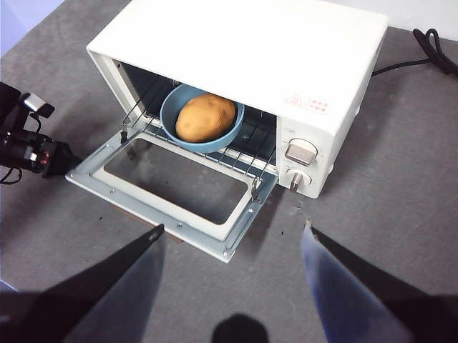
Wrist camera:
To bring the tool in line with the blue bowl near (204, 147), nudge it left.
To bring the tool in line with the knobs, nudge it right.
To bring the tool in line with the oven, nudge it right.
The approach depth from the fingertips to the oven is about 27.6 cm.
To be level with the blue bowl, the gripper must still advance 28.8 cm.
